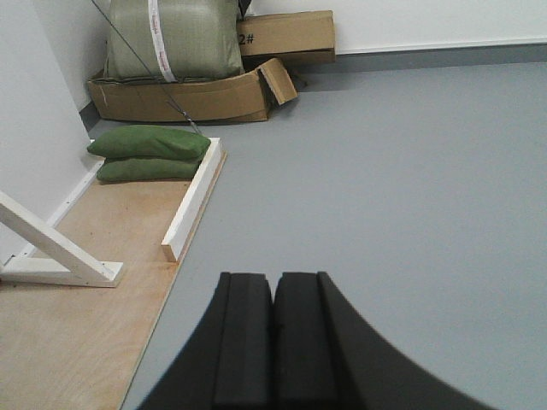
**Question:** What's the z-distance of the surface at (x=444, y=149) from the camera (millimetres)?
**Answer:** around 1738 mm

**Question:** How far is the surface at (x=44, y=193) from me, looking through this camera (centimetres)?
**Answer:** around 158.5 cm

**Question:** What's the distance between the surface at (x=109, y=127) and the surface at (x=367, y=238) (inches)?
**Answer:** around 60.6 in

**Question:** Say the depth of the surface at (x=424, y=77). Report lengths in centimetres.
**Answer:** around 231.0 cm

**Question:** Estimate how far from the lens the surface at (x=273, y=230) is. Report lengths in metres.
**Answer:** around 1.469 m

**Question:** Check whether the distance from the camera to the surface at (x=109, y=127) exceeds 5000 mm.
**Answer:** no

